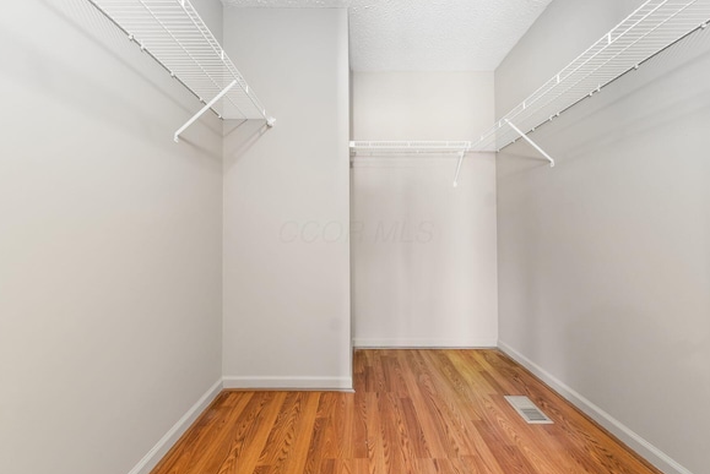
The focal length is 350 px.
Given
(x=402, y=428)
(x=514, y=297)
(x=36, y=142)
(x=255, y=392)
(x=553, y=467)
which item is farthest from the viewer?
(x=514, y=297)

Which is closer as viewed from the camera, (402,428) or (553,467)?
(553,467)

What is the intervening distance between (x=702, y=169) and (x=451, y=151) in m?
1.99

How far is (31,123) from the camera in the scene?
96cm

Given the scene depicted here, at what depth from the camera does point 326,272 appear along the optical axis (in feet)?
7.70

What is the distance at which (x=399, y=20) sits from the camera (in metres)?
2.48

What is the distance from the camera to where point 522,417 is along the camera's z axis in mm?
1962

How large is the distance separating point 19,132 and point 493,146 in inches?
124

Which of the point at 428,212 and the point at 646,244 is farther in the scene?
the point at 428,212

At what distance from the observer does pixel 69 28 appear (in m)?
1.08

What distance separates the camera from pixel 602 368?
5.99 ft

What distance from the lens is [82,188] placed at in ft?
3.74

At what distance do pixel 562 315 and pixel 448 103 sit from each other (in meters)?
2.08

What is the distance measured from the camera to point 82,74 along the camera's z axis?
1135 mm

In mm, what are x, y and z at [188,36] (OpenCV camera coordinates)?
(-840, -1015, 1731)

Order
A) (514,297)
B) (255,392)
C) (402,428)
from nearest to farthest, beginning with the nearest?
(402,428) → (255,392) → (514,297)

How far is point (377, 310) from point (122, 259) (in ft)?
7.33

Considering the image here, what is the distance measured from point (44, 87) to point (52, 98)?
0.11 ft

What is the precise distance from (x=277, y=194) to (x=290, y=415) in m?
1.36

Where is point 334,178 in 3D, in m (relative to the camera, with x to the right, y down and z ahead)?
(-0.14, -0.40, 2.34)

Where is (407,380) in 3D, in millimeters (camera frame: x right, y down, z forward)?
(373, 1010, 2464)

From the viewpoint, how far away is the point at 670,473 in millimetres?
1434

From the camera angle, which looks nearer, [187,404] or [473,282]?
[187,404]
